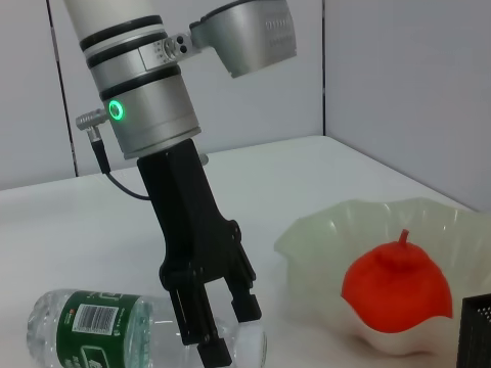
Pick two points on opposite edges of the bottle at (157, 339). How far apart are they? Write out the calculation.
True size ≈ 18.2 cm
Edge pixels: (28, 329), (266, 349)
Apparent size = √((266 - 28)² + (349 - 329)²) = 239 px
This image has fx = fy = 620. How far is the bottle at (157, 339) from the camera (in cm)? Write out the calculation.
Distance = focal length × true size / apparent size = 620 × 18.2 / 239 = 47.2 cm
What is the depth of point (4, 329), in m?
0.548
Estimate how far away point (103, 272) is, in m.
0.633
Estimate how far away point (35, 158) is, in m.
0.883
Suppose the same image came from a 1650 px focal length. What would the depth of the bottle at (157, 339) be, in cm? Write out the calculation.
Distance = focal length × true size / apparent size = 1650 × 18.2 / 239 = 125.6 cm
